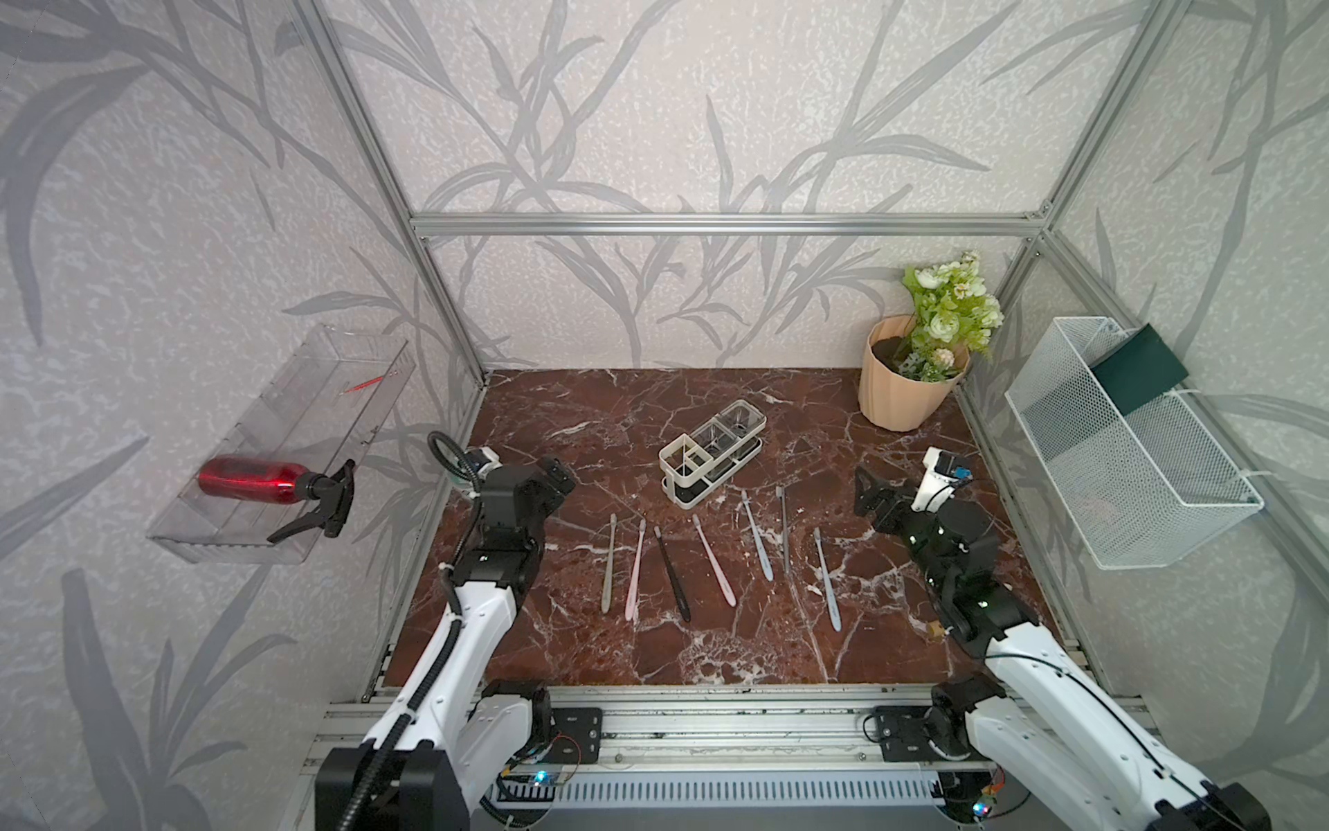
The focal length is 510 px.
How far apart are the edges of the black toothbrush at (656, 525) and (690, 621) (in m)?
0.181
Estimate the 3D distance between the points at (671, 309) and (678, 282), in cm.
7.9
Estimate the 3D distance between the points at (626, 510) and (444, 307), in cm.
58.2
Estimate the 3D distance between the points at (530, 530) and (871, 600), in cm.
58.8
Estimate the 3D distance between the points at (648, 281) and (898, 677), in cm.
86.3
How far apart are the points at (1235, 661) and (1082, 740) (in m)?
0.366
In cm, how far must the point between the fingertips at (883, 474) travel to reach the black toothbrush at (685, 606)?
39.9
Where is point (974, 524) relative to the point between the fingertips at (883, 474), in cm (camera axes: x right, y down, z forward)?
3.0, 3.5, -21.1
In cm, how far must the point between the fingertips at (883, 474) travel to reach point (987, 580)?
22.2
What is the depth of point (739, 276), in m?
1.081
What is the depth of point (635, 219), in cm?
96.8
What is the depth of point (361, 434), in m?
0.667
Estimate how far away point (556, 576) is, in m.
0.912
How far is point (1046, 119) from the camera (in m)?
0.843
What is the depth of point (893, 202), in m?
0.956
